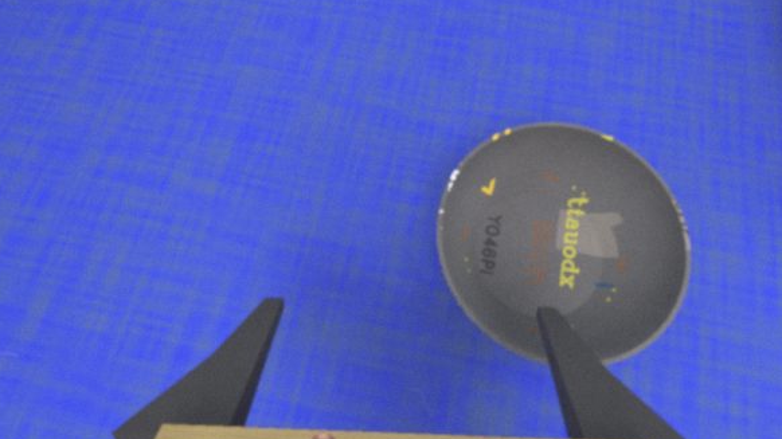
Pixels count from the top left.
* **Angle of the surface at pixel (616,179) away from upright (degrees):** 26°
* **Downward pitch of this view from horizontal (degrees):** 74°
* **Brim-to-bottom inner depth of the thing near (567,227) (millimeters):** 35 mm
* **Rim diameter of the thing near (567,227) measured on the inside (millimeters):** 100 mm
